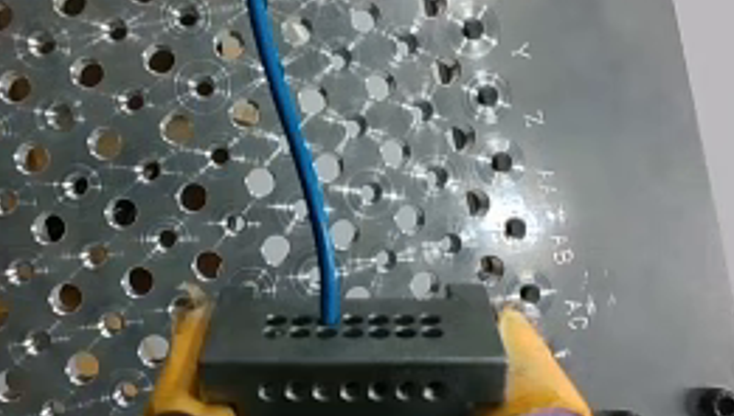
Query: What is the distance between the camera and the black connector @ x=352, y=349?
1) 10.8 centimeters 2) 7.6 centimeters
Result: 1
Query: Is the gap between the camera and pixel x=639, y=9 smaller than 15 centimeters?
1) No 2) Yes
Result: 1
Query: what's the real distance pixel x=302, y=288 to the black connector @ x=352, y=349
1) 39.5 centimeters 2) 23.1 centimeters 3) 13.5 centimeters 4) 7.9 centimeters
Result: 3
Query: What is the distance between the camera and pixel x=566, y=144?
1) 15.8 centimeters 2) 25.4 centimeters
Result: 2
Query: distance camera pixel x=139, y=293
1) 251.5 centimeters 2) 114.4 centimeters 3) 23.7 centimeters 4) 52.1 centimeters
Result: 3
